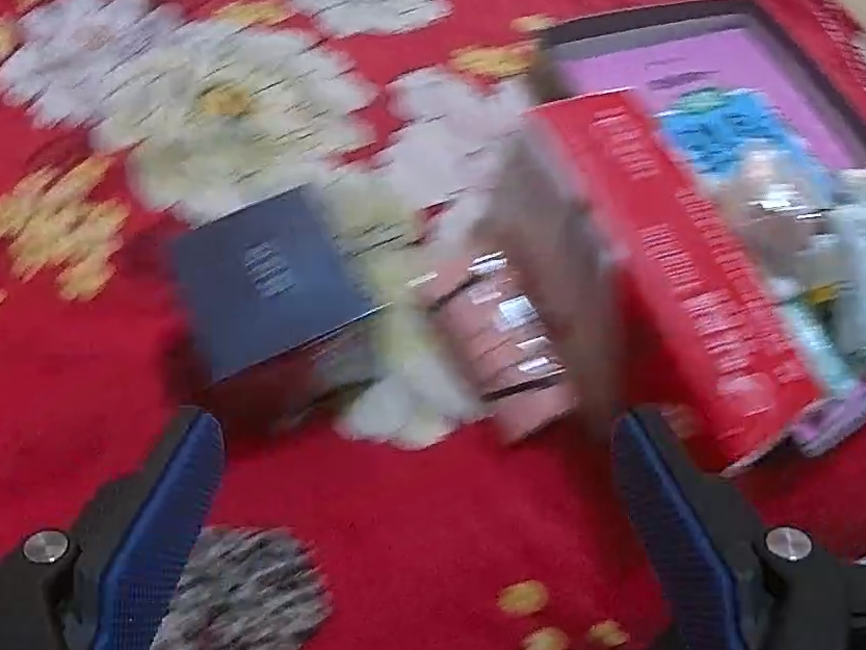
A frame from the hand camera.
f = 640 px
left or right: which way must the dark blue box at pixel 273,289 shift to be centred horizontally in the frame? right
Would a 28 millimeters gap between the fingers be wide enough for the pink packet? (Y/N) N
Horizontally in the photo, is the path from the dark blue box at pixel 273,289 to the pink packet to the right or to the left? right
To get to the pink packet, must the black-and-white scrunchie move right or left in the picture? right
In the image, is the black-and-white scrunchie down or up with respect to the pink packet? down
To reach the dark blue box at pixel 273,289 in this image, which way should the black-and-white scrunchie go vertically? up
